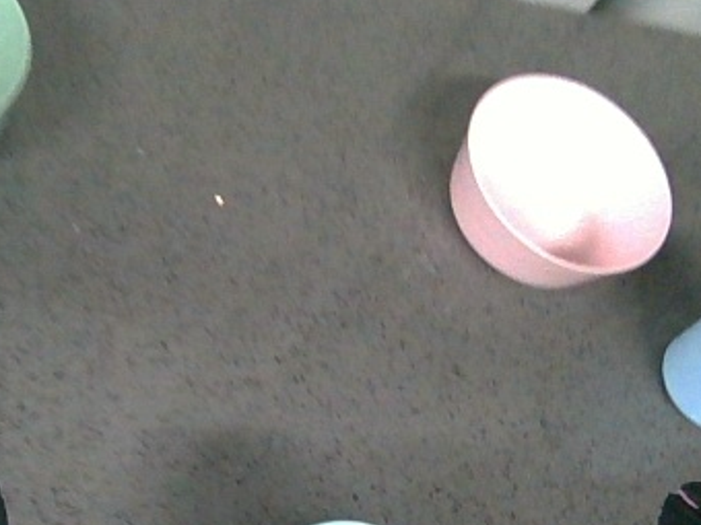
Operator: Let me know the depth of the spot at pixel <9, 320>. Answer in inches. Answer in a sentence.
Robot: The camera sees the spot at pixel <9, 320> at a depth of 13.7 in.
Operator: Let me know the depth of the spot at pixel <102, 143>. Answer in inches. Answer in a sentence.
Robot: The camera sees the spot at pixel <102, 143> at a depth of 16.1 in.
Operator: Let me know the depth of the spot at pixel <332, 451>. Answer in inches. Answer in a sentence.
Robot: The camera sees the spot at pixel <332, 451> at a depth of 14.7 in.
